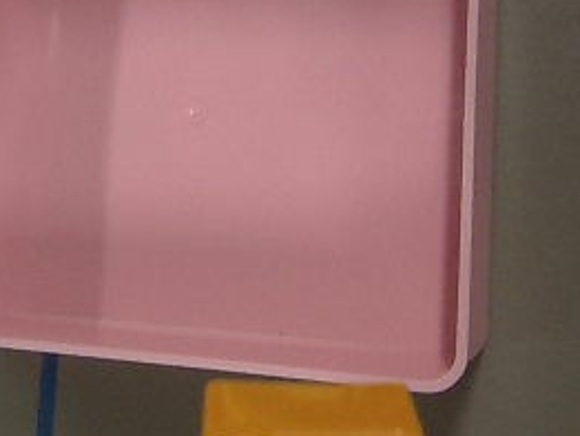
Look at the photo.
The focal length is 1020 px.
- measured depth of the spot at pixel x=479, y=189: 41.1 centimeters
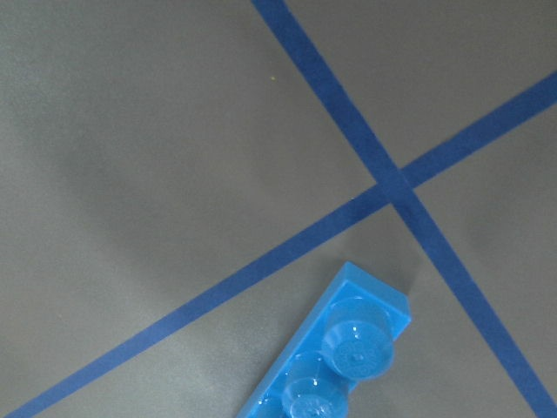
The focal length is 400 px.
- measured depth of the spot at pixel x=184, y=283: 20.2 centimeters
